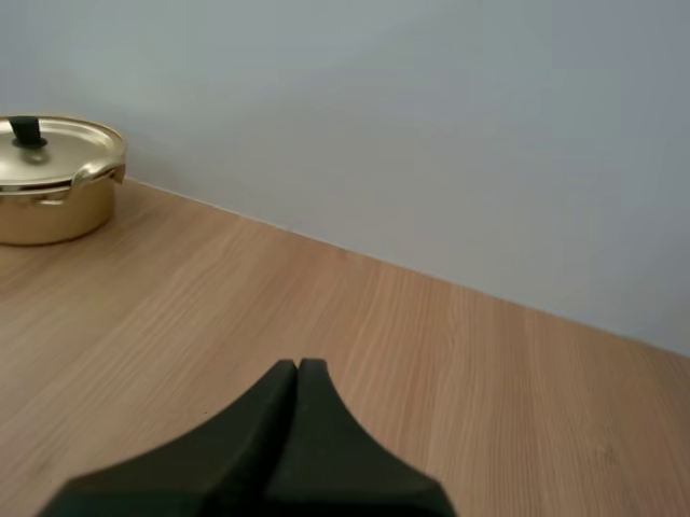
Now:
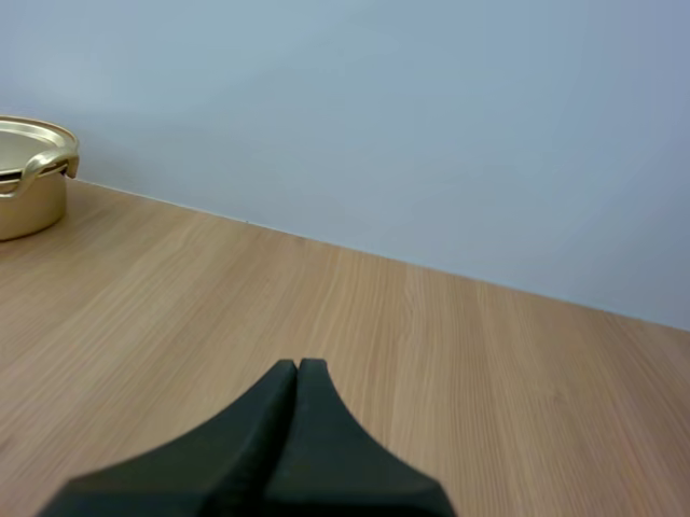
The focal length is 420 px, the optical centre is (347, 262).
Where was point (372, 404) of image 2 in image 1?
[406, 448]
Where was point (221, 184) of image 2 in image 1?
[265, 191]
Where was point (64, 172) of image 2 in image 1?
[112, 177]
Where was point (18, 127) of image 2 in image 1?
[72, 128]
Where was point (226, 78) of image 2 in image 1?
[275, 84]
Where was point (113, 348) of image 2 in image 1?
[149, 367]
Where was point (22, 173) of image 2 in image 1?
[71, 182]
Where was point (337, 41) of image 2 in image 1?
[394, 50]
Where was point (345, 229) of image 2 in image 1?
[389, 245]
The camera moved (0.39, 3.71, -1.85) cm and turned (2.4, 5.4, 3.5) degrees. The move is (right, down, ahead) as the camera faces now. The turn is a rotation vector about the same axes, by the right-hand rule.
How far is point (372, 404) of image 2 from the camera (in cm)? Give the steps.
Match in image 1: (406, 448)
Lens distortion: small
Without the rotation = (406, 448) rotated by (-2.4, -5.4, -3.5) degrees = (379, 465)
Shift in y = 465 − 404 = 61 px
Pixels from centre = 465 − 262 = 203 px
Depth = (focal length × move down − pixels from centre × move ahead) ÷ shift = (420 × 3.71 − 203 × (-1.85)) ÷ 61 = (1558.2 − (-375.55)) ÷ 61 = 1933.75 ÷ 61 = 31.7 cm
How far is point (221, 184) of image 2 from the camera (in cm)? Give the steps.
Match in image 1: (265, 191)
Lens distortion: small
Without the rotation = (265, 191) rotated by (-2.4, -5.4, -3.5) degrees = (220, 214)
Shift in y = 214 − 184 = 30 px
Pixels from centre = 214 − 262 = -48 px
Depth = (focal length × move down − pixels from centre × move ahead) ÷ shift = (420 × 3.71 − (-48) × (-1.85)) ÷ 30 = (1558.2 − 88.8) ÷ 30 = 1469.4 ÷ 30 = 49.0 cm
